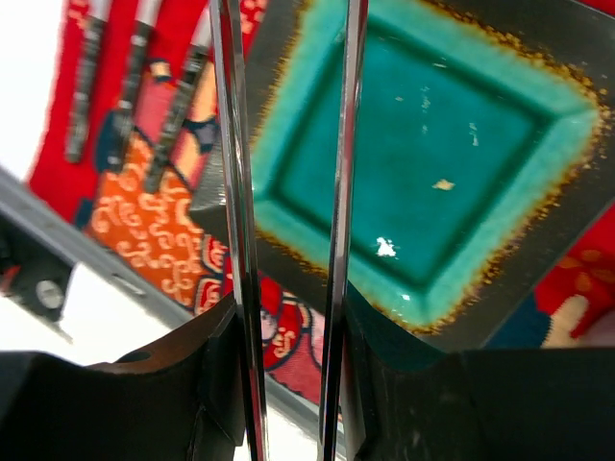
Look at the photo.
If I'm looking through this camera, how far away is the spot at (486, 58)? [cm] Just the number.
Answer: 18.7
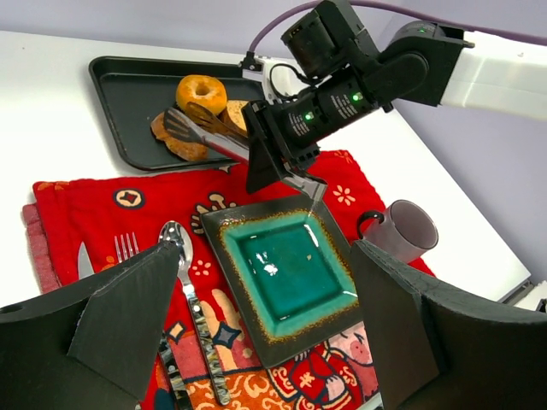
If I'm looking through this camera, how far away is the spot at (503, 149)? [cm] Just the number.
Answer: 73.8
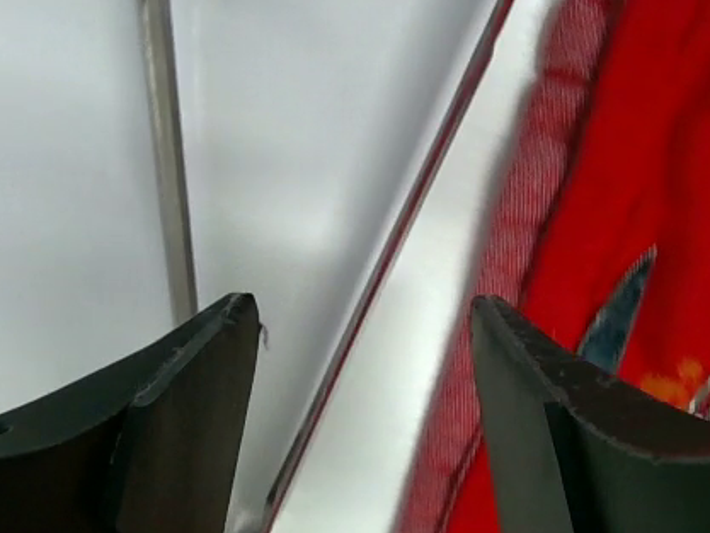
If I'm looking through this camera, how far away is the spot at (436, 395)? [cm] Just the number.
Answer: 21.5
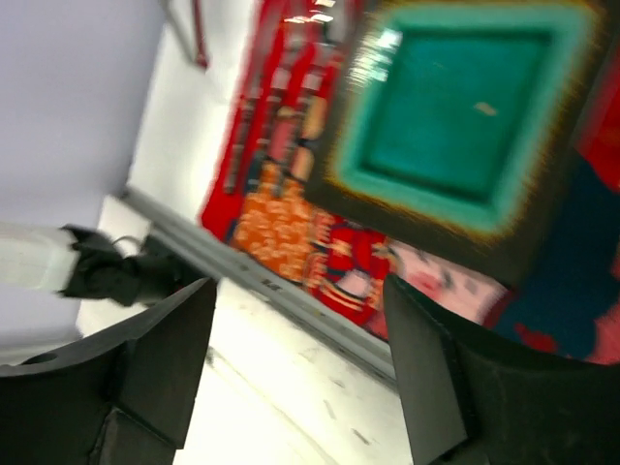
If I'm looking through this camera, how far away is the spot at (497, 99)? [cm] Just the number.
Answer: 26.4
